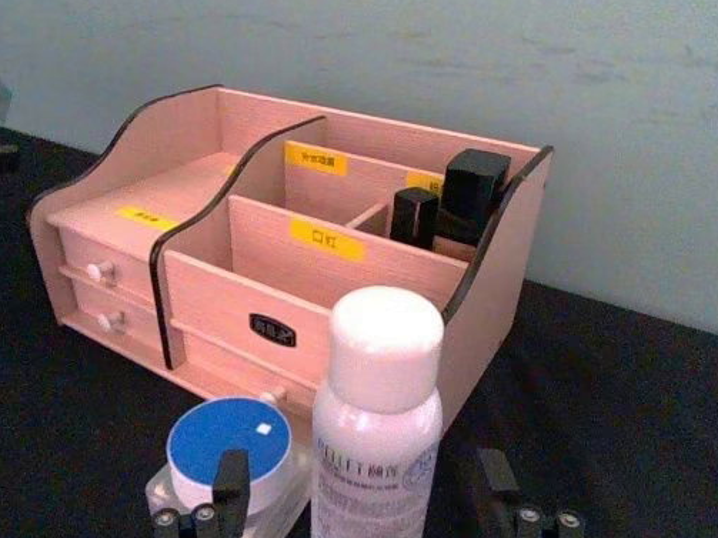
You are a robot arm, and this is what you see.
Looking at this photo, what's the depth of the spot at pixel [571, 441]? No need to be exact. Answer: 324 millimeters
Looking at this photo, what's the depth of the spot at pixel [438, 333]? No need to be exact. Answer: 167 millimeters
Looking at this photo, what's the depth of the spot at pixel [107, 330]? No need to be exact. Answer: 368 millimeters
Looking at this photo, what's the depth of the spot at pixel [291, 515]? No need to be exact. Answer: 256 millimeters
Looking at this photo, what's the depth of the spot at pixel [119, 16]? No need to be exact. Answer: 610 millimeters
